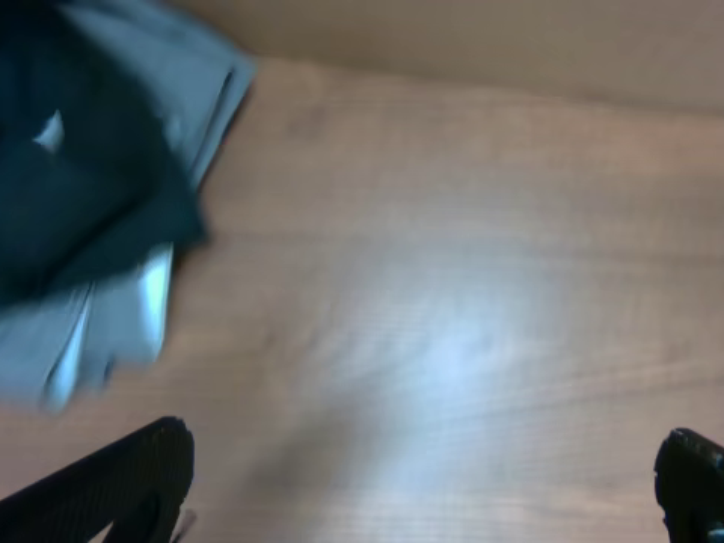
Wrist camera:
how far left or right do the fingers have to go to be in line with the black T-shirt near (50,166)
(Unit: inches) left: 8.0
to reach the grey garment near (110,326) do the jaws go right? Nope
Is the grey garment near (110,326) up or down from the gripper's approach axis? down
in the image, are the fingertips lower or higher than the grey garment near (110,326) Lower
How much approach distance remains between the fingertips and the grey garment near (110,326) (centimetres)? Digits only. 19.6
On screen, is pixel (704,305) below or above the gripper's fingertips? Above
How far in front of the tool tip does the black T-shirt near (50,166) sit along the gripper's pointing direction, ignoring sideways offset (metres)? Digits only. 0.187
